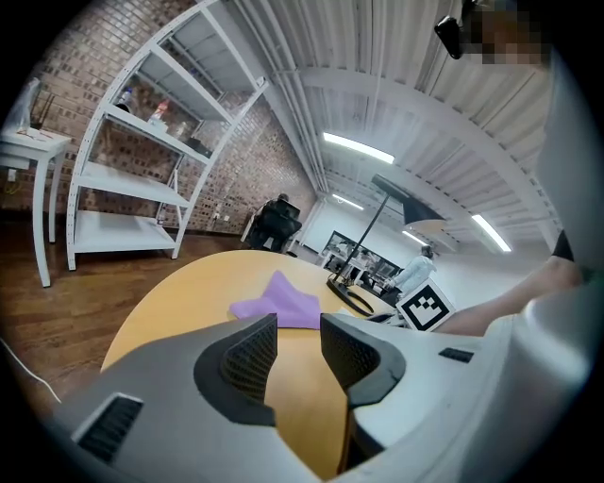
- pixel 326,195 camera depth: 5.11 m
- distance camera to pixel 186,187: 1.58 m
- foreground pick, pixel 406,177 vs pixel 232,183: Pixel 232,183
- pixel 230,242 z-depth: 2.53 m
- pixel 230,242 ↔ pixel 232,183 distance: 1.08 m
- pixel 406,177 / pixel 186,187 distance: 4.08 m
